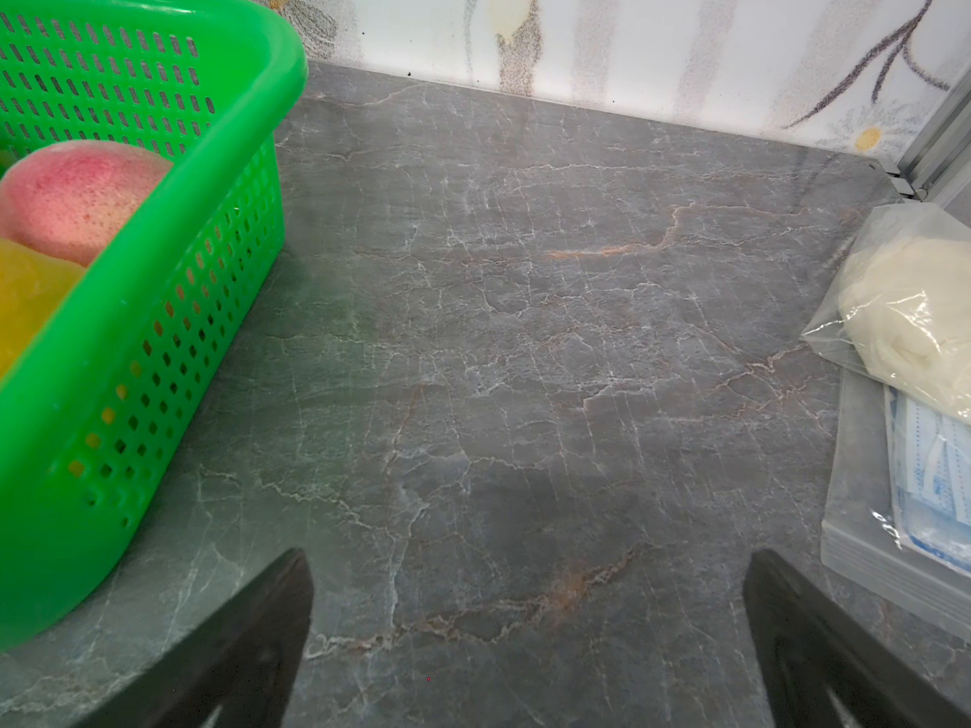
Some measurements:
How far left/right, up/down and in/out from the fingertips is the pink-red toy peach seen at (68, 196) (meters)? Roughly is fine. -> Left by 0.16 m, then up by 0.06 m, then forward by 0.09 m
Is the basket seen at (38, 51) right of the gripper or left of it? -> Left
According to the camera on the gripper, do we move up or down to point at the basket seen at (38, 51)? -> Up
